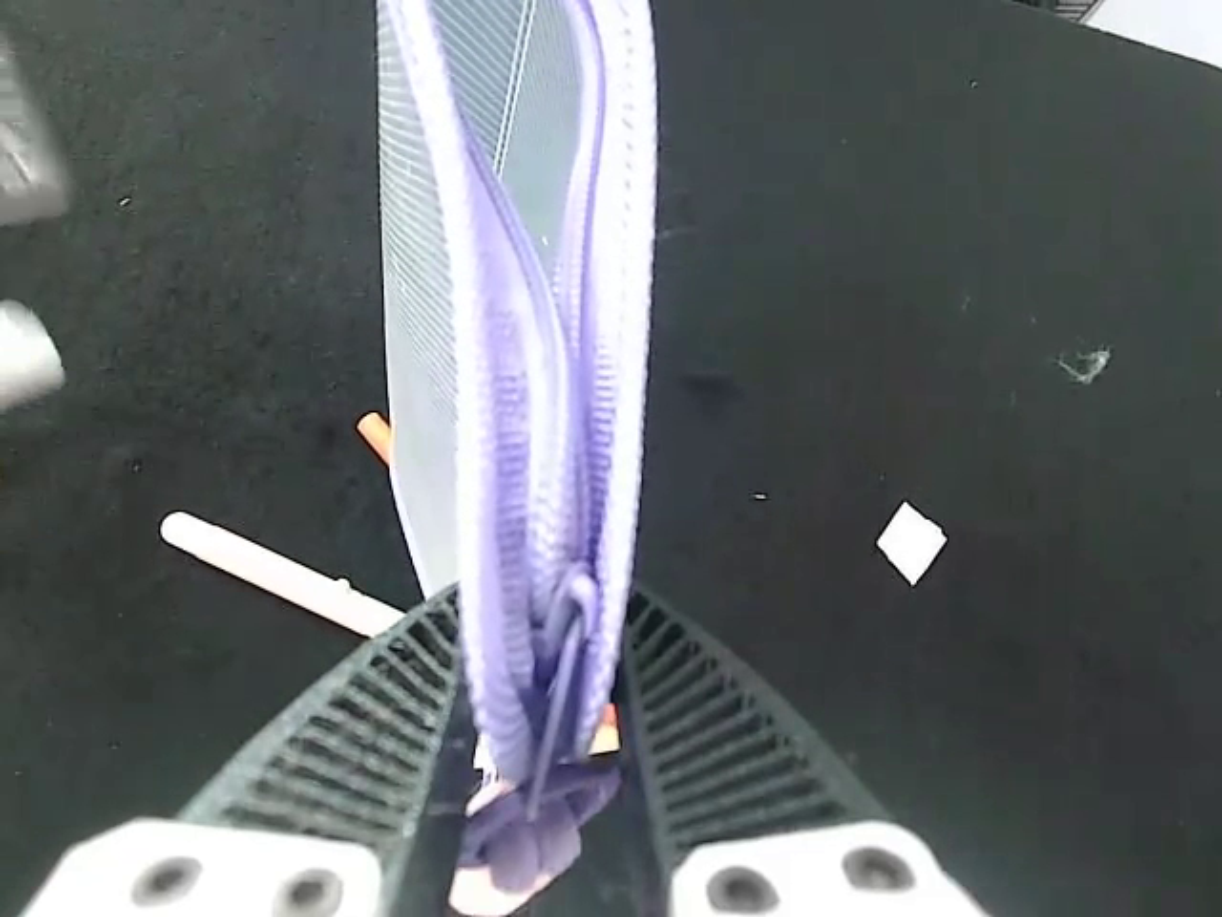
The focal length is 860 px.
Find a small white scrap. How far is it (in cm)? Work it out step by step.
Position in the image: (911, 543)
Opposite edges: (892, 566), (927, 519)
Apparent size = √((927 - 892)² + (566 - 519)²) = 59 px
Real size ≈ 2.3 cm
Depth = focal length × real size / apparent size = 860 × 2.3 / 59 = 33.5 cm
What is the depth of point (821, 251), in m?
0.349
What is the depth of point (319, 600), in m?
0.297
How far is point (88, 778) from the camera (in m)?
0.278
